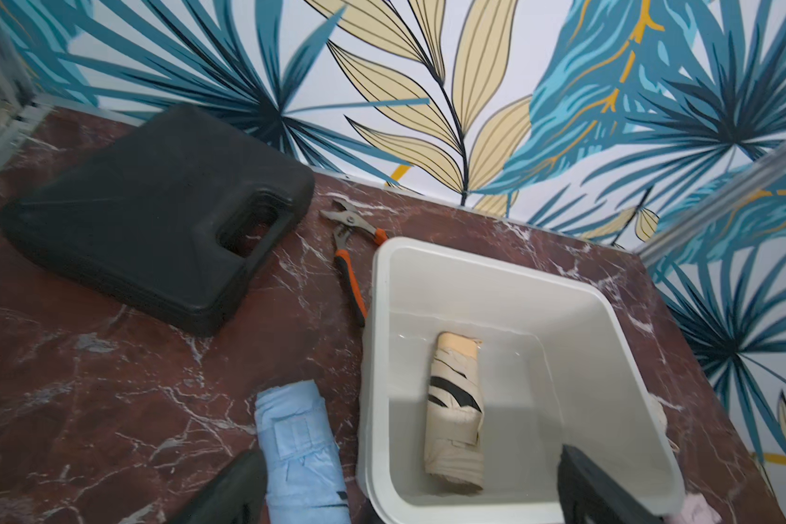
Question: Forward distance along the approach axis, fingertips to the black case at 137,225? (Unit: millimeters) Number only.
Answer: 226

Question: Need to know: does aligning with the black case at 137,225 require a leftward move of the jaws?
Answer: Yes

